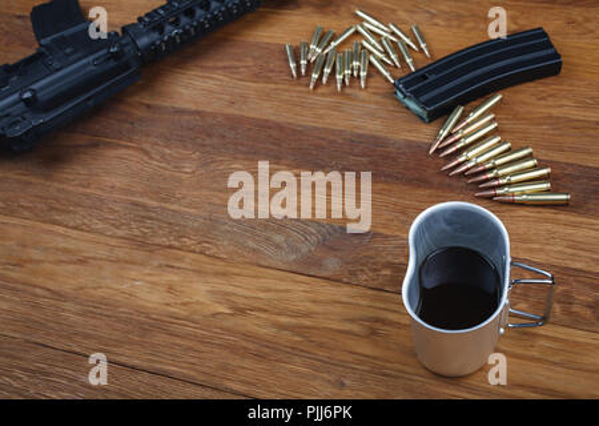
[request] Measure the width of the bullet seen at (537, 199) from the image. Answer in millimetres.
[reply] roughly 10 millimetres
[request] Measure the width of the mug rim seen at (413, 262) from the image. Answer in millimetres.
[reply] roughly 79 millimetres
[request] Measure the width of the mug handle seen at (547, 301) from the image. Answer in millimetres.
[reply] roughly 51 millimetres
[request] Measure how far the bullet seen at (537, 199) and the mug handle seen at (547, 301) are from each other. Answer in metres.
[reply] roughly 0.141 metres
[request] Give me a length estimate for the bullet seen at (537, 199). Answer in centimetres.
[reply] roughly 7.1 centimetres
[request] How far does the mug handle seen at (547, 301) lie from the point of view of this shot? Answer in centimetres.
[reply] roughly 84.5 centimetres
